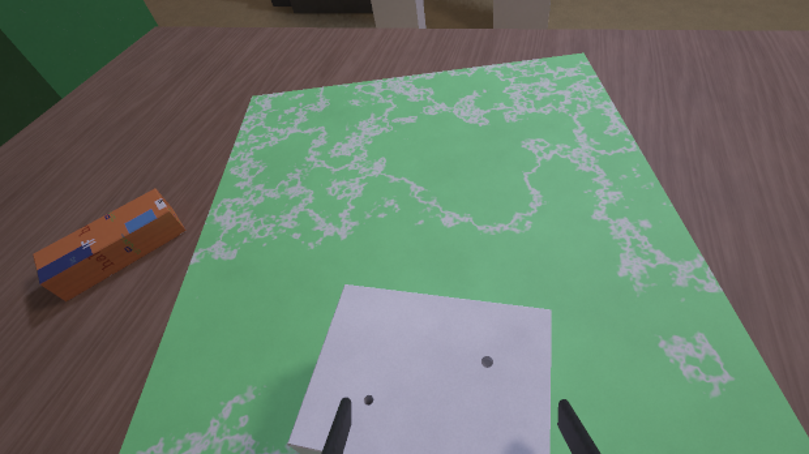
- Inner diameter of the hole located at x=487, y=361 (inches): 0.2 in
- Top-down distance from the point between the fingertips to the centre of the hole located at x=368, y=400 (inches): 1.4 in
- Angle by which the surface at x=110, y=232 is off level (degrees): 0 deg
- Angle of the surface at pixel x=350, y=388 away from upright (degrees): 90 deg
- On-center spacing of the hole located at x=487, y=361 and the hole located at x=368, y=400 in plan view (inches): 2.0 in
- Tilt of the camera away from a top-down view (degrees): 40 deg
